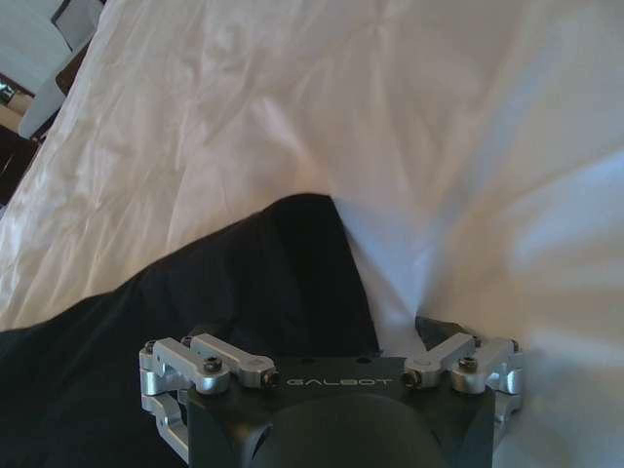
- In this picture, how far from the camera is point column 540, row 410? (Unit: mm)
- Roughly 139 mm.
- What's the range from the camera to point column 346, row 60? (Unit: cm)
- Roughly 29.0 cm.
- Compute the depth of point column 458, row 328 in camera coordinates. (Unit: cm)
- Roughly 15.9 cm.
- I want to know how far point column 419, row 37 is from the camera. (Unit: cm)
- Roughly 24.2 cm.
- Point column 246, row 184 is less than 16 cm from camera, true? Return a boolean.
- False
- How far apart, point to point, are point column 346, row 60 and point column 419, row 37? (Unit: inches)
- Roughly 2.5 in.
